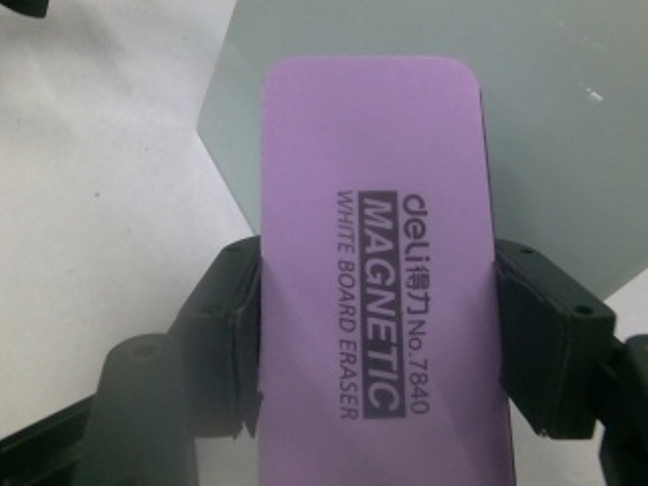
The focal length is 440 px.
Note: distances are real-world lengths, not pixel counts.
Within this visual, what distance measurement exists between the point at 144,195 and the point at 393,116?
0.595 feet

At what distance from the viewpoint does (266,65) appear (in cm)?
21.1

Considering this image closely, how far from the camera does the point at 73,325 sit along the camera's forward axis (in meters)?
0.189

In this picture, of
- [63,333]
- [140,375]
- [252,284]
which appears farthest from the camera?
[63,333]

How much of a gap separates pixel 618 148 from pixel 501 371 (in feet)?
0.207

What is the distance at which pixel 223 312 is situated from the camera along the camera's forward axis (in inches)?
2.84

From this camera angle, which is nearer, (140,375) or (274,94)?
(140,375)

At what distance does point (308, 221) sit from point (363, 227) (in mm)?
11

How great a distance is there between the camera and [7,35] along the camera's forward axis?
0.306m

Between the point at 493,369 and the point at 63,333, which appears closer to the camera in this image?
the point at 493,369

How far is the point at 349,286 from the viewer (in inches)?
3.47

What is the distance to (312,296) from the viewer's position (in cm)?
8.8

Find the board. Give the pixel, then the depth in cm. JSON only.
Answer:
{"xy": [606, 122], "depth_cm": 10.5}

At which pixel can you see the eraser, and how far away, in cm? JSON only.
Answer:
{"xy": [373, 252], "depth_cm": 8.9}

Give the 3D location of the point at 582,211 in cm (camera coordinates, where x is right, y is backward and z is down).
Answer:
(6.7, -11.1, -0.8)

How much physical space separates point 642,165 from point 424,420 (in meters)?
0.078

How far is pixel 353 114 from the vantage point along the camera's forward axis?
0.093 meters

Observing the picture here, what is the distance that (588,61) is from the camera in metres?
0.107

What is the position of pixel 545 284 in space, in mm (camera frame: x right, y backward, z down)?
(39, -77, 7)
